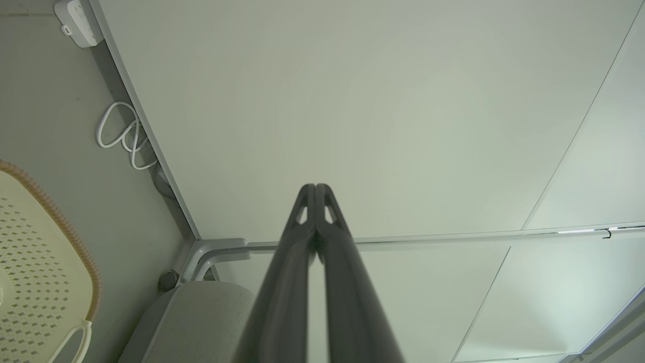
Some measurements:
Operator: Depth-wise, which is further back, the white partition panel seen at (378, 126) or the spot at (445, 335)?
Robot: spot at (445, 335)
Operator: How far do you reckon the white partition panel seen at (378, 126) is from the spot at (195, 250)? Give it in cm. Number only.
Robot: 74
Operator: depth from camera for the spot at (279, 209)
Give it in cm. Number only.
Robot: 81
